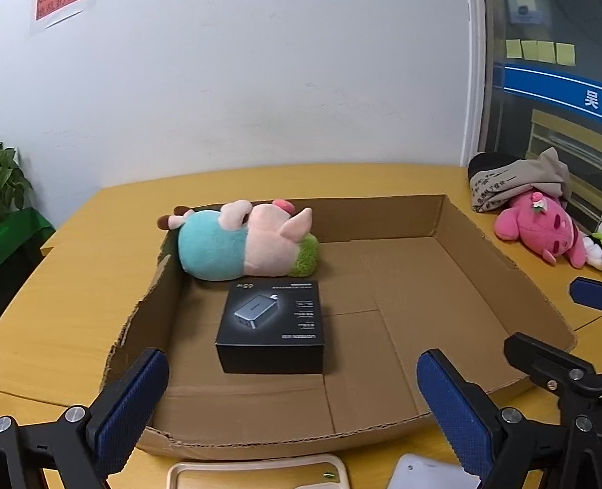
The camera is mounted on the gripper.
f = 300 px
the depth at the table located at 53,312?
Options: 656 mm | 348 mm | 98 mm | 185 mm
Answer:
348 mm
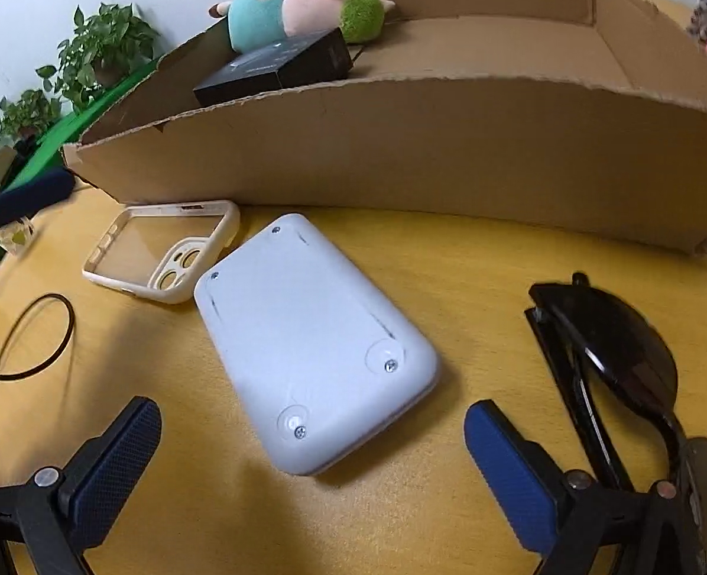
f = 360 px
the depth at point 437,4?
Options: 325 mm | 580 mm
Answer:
325 mm
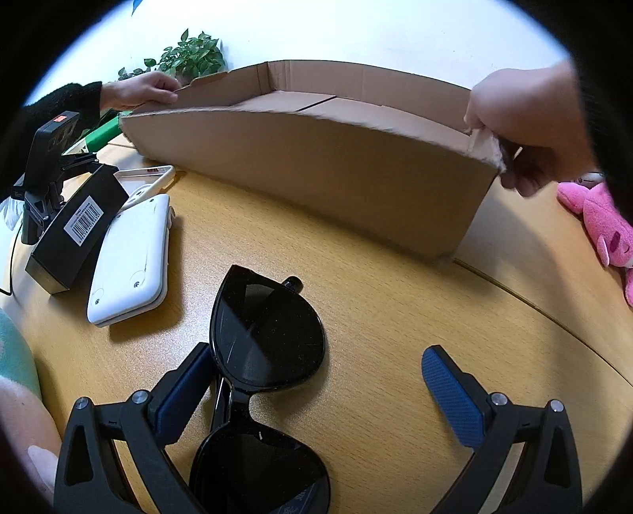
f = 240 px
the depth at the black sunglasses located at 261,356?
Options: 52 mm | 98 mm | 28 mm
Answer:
98 mm
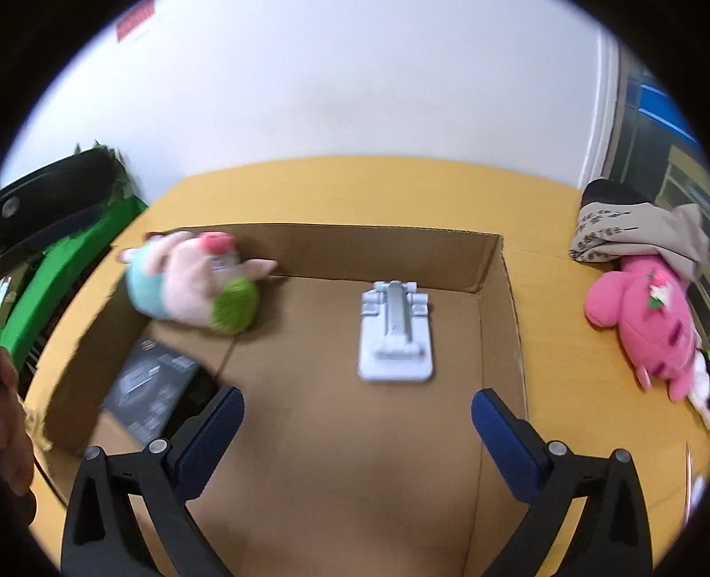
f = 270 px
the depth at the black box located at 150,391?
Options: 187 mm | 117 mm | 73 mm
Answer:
187 mm
